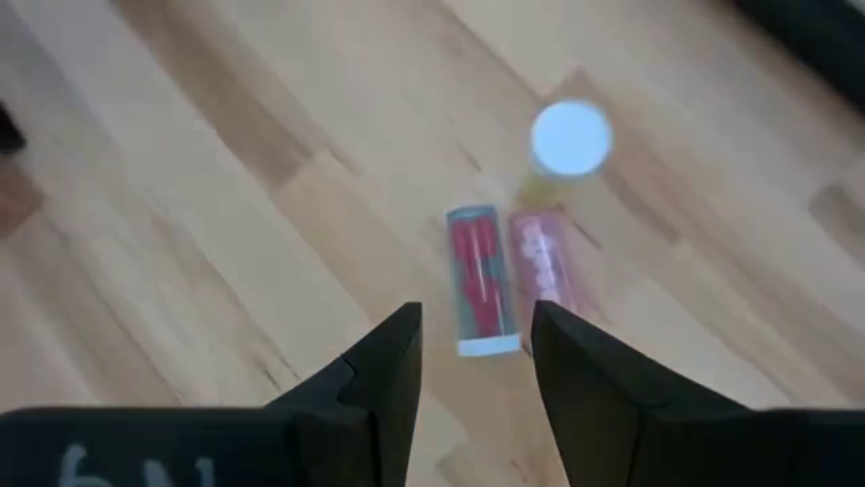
[request] narrower than 0.06 meters, the white cap @ [572, 130]? (Y/N)
[reply] Y
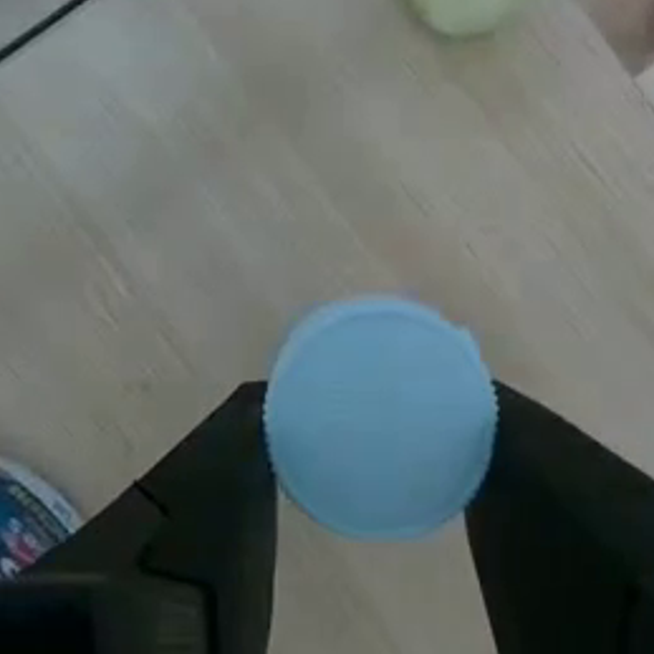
[request] narrower than 0.062 meters, the cap @ [382, 395]? (Y/N)
[reply] Y
